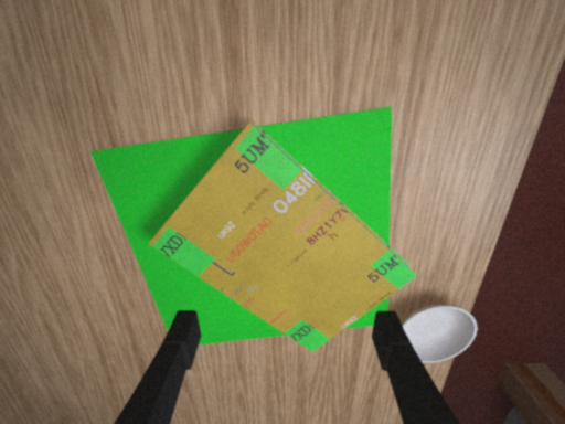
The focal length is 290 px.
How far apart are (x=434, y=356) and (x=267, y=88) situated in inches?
14.45

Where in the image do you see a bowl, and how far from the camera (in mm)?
[439,331], 356 mm

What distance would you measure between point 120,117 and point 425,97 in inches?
10.37

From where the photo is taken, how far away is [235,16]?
21.9 cm

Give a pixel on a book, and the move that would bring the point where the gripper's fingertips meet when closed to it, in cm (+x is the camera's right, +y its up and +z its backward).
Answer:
(280, 243), offset (-0.3, 1.7, -15.8)

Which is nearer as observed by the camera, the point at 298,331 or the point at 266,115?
the point at 266,115

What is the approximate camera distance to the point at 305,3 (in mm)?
216

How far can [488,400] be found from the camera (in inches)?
74.99

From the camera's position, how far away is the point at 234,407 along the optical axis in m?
0.425

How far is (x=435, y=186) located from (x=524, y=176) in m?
1.326

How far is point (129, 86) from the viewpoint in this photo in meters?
0.239

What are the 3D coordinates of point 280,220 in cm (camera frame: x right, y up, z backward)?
(-0.2, -0.8, -26.9)

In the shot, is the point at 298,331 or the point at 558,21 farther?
the point at 298,331

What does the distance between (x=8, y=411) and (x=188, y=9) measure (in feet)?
1.963

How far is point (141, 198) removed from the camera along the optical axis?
28.0cm

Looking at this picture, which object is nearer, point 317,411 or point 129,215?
point 129,215

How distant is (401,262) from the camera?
0.290 meters

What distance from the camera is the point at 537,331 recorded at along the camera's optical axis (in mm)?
1640

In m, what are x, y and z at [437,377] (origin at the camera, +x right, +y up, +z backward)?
(0.216, -0.230, -0.399)
